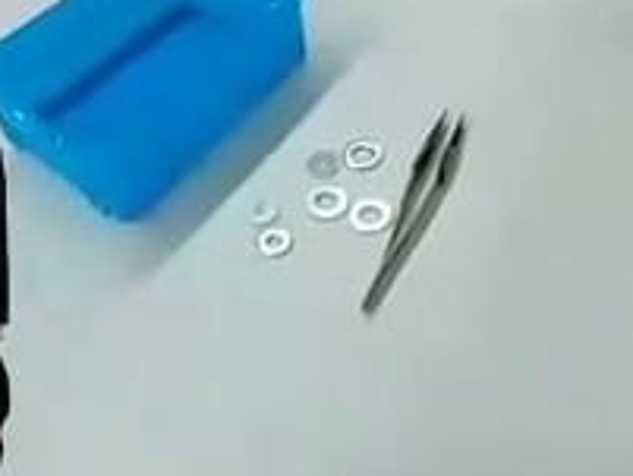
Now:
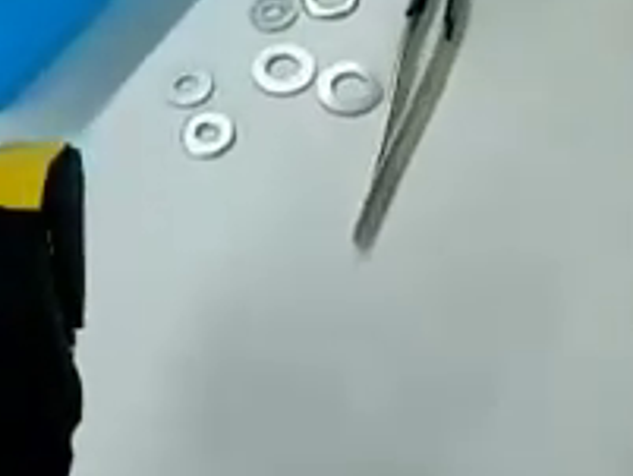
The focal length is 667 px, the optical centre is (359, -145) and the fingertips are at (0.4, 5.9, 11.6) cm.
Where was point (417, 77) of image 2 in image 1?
[414, 210]
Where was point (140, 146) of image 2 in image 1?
[227, 249]
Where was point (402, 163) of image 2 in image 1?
[399, 266]
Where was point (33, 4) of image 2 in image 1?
[159, 154]
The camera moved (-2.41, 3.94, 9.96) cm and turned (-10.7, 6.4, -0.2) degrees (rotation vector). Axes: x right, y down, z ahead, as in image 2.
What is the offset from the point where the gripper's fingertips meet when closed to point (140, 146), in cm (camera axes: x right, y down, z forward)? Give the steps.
In image 1: (227, 249)
Lens distortion: too large to triangulate
Estimated depth ~ 17.1 cm
Right of the camera ~ -6.3 cm
Down from the camera ~ 8.4 cm
Offset = (right, down, depth) - fingertips = (-6.3, 8.4, 17.1) - (0.4, 5.9, 11.6) = (-6.7, 2.5, 5.5) cm
Would closing now pinch that exact spot? no
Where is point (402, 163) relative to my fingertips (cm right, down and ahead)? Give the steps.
In image 1: (399, 266)
Lens distortion: noticeable, but triangulation still works here
Corrected for the turn = (399, 266) rotated by (10.7, -6.4, 0.2) degrees = (323, 110)
Parallax in x = 323 - 402 = -79 px
Pixels from centre = 323 - 359 = -36 px
Depth = (focal length * move right - pixels from centre * move ahead) / parallax = (667 * (-2.41) - (-36) * 9.96) / (-79) = (-1607.47 - (-358.56)) / (-79) = -1248.91 / (-79) = 15.8 cm
Right of the camera ~ 1.1 cm
Down from the camera ~ 7.9 cm
Offset = (right, down, depth) - fingertips = (1.1, 7.9, 15.8) - (0.4, 5.9, 11.6) = (0.7, 2.0, 4.2) cm
Would closing now pinch that exact spot? no
